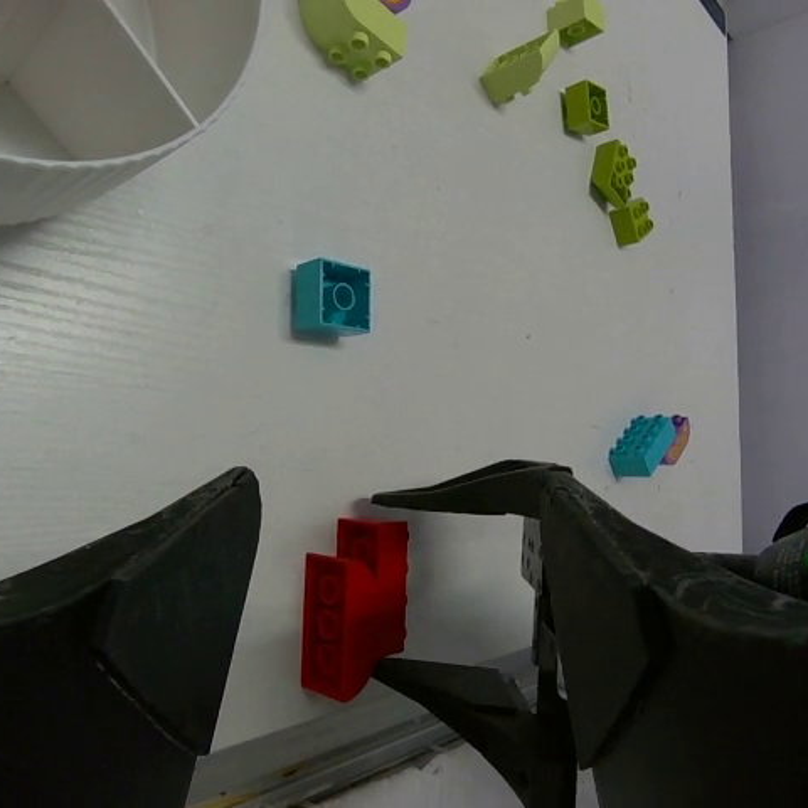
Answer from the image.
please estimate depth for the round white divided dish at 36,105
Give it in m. 0.214 m
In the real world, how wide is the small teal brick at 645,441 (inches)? 1.4 in
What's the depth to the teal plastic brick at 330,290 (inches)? 12.4 in
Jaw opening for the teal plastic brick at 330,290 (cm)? 3.7 cm
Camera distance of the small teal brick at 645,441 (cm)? 54.0 cm
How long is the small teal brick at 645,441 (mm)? 66 mm
